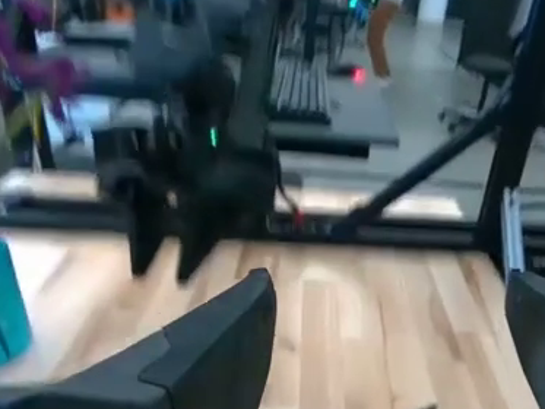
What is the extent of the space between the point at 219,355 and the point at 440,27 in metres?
5.772

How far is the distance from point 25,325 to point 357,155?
2.126 ft

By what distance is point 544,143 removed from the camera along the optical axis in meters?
3.608

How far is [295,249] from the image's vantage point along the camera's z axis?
67.5cm

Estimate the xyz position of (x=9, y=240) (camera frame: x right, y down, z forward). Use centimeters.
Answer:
(-33.9, 4.7, 68.3)

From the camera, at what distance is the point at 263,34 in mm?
492

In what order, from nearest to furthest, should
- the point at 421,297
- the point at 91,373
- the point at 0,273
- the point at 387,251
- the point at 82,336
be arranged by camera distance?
the point at 91,373 < the point at 0,273 < the point at 82,336 < the point at 421,297 < the point at 387,251

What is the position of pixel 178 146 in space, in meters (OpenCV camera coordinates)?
(-0.078, -0.050, 0.426)

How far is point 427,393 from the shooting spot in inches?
17.61

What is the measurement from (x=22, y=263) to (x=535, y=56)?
2.242ft

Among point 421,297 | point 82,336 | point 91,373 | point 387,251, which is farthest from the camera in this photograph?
point 387,251

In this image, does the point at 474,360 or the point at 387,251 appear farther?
the point at 387,251

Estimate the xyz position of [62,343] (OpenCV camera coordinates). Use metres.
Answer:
(-0.207, 0.140, 0.512)

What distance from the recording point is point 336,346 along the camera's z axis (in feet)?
1.655

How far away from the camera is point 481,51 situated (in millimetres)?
4459

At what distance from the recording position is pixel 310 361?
1.601 ft

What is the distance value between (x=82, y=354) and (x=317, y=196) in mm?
425

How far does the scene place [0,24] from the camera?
36.8 cm

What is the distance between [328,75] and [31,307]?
1.018m

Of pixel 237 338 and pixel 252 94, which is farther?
pixel 252 94

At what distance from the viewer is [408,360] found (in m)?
0.487

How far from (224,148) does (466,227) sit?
441mm

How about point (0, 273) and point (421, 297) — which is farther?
point (421, 297)
